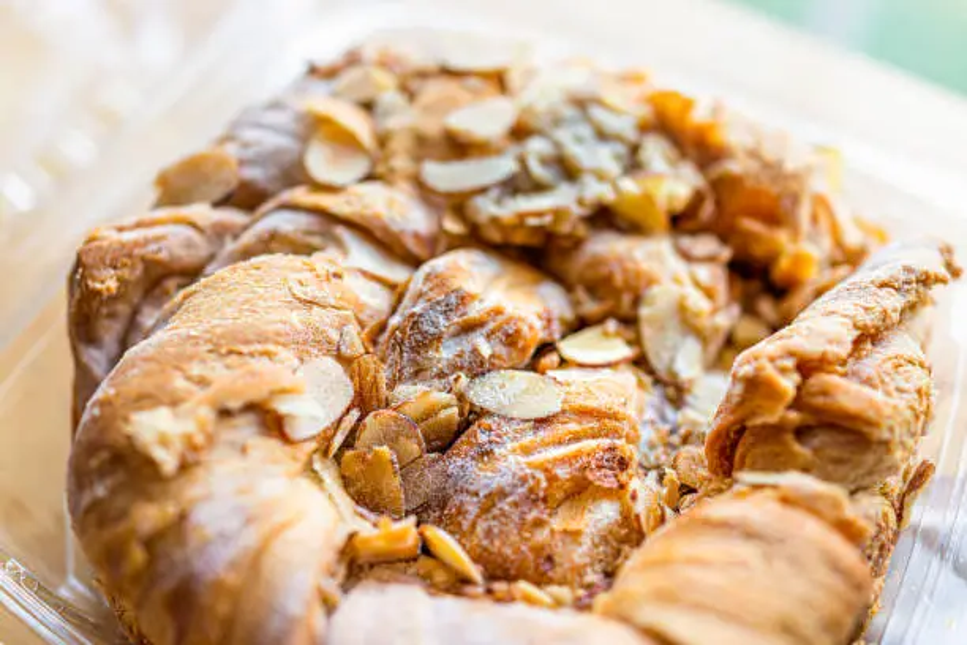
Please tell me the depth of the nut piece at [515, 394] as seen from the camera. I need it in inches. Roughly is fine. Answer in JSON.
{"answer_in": 11}
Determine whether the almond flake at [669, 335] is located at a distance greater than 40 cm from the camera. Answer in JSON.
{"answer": false}
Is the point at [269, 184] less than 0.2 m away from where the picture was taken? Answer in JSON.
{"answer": false}
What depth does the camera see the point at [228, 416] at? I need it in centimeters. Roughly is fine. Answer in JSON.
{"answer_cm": 25}
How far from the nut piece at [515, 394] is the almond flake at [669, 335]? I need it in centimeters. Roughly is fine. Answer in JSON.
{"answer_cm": 4}
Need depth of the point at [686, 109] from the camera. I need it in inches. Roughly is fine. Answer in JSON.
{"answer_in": 13}
